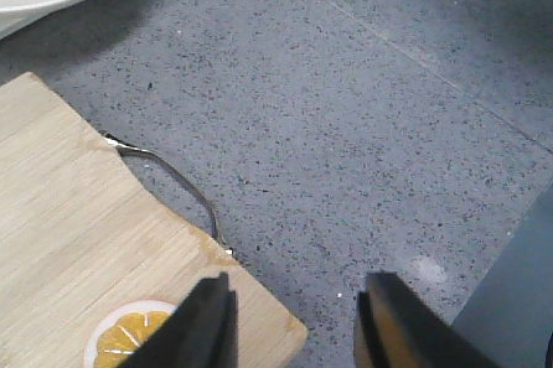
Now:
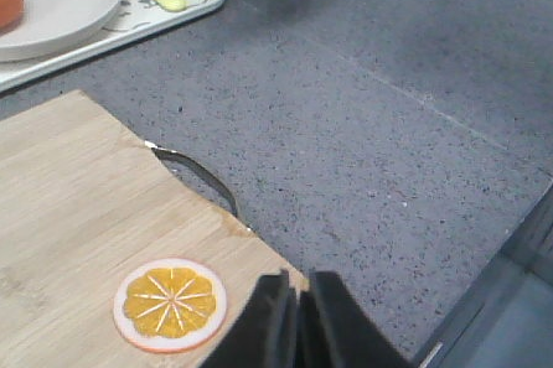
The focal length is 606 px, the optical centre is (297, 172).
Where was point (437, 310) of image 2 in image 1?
hidden
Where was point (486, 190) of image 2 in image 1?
[489, 181]
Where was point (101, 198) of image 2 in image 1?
[63, 222]
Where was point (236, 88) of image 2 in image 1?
[213, 54]
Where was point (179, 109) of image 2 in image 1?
[148, 86]
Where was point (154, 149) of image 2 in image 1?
[119, 149]
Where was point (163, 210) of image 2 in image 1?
[133, 234]
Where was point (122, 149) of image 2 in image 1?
[83, 154]
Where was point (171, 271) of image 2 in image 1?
[145, 317]
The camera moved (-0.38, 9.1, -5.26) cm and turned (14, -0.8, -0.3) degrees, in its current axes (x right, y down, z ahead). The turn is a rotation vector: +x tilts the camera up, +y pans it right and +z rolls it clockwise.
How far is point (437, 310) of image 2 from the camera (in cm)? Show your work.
In image 1: hidden, so can't triangulate
Depth ≈ 36.1 cm
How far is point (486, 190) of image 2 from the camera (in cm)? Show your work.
In image 1: (489, 181)
Lens distortion: small
Corrected for the turn = (489, 181) rotated by (-14, 0.8, 0.3) degrees = (505, 334)
Shift in y = 334 − 190 = 144 px
Pixels from centre = 334 − 172 = 162 px
Depth = (focal length × move down − pixels from centre × move ahead) / shift = (606 × 9.1 − 162 × (-5.26)) / 144 = (5514.6 − (-852.12)) / 144 = 6366.72 / 144 = 44.2 cm
